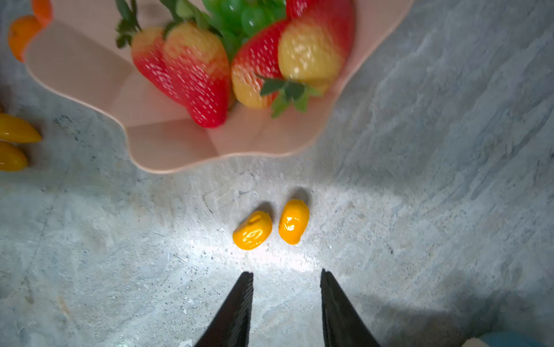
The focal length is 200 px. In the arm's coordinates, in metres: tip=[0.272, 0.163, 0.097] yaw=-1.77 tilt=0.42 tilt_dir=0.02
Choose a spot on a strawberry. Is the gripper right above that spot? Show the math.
Strawberry: pixel (254, 62)
Going straight down, the gripper lands at: (290, 229)
Offset right in the picture ≈ -0.022 m
Offset up in the picture ≈ 0.115 m
Picture right, in the arm's axes = (cos(yaw), sin(yaw)) = (cos(-1.77), sin(-1.77)) = (-0.198, -0.980)
Picture up, in the arm's axes = (-sin(yaw), cos(yaw)) = (0.980, -0.198)
Move = offset right × picture right + offset up × picture up = -0.022 × (-0.198, -0.980) + 0.115 × (0.980, -0.198) = (0.117, -0.001) m
Target = tip + move = (0.272, 0.163) + (0.117, -0.001) = (0.389, 0.162) m
Distance to move = √(0.117² + (-0.001)²) = 0.117 m
Lined up (within 0.02 m)? 0.117 ≥ 0.02, so no
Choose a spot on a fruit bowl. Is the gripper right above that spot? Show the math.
Fruit bowl: pixel (76, 62)
Going straight down, the gripper lands at: (290, 229)
Offset right in the picture ≈ -0.148 m
Offset up in the picture ≈ 0.119 m
Picture right, in the arm's axes = (cos(yaw), sin(yaw)) = (cos(-1.77), sin(-1.77)) = (-0.198, -0.980)
Picture up, in the arm's axes = (-sin(yaw), cos(yaw)) = (0.980, -0.198)
Move = offset right × picture right + offset up × picture up = -0.148 × (-0.198, -0.980) + 0.119 × (0.980, -0.198) = (0.146, 0.121) m
Target = tip + move = (0.272, 0.163) + (0.146, 0.121) = (0.418, 0.284) m
Distance to move = √(0.146² + 0.121²) = 0.190 m
Lined up (within 0.02 m)? 0.190 ≥ 0.02, so no
